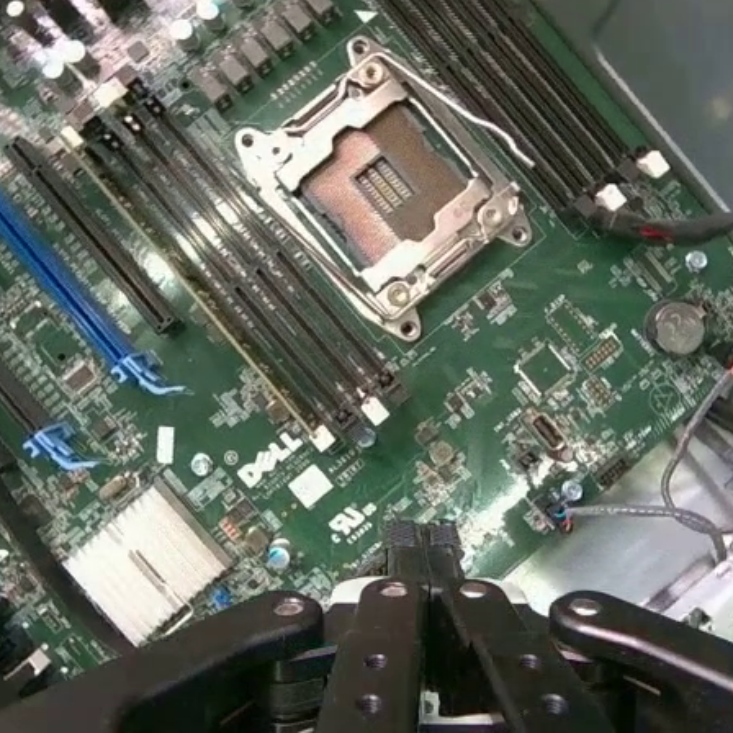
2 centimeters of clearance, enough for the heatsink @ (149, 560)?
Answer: no
